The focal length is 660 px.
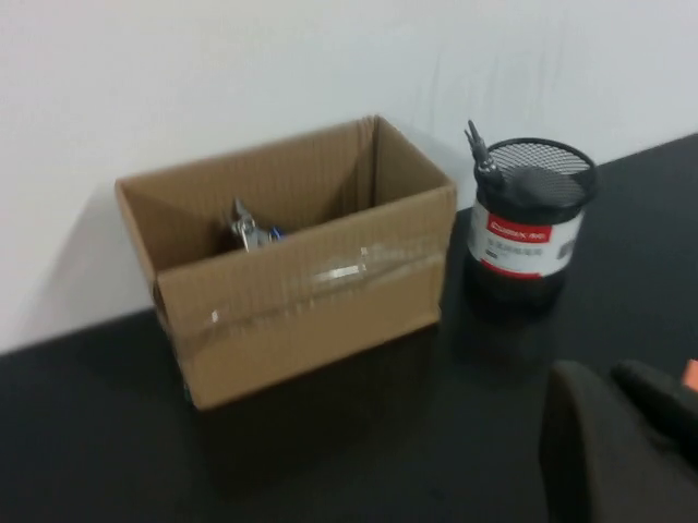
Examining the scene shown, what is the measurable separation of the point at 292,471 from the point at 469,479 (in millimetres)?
114

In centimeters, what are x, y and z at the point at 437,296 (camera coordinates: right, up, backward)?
(7.1, -1.6, -50.7)

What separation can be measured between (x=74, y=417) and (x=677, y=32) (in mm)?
620

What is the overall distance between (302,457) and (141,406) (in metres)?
0.127

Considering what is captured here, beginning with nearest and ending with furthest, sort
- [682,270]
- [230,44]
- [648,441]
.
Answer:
[648,441], [230,44], [682,270]

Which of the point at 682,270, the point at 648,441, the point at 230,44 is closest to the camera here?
the point at 648,441

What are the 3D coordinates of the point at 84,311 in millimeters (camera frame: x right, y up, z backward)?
(-209, -28, -535)

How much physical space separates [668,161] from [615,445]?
699 mm

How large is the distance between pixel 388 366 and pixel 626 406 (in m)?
0.407

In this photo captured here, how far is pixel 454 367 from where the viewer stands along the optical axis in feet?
1.631

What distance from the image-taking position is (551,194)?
1.612 feet

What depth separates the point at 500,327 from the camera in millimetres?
527

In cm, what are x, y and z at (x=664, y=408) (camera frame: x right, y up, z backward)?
(4.6, -1.9, -9.5)

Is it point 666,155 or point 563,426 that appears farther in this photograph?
point 666,155

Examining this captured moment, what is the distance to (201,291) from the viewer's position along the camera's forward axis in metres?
0.390

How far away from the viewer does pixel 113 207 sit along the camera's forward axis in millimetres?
488

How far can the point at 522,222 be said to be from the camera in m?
0.495

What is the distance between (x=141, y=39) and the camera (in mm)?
422

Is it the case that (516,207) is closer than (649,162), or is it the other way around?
(516,207)

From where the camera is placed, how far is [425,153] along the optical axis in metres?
0.585

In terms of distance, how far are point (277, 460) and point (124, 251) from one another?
204mm

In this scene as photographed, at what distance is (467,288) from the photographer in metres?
0.562

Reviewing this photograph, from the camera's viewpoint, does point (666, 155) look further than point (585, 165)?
Yes
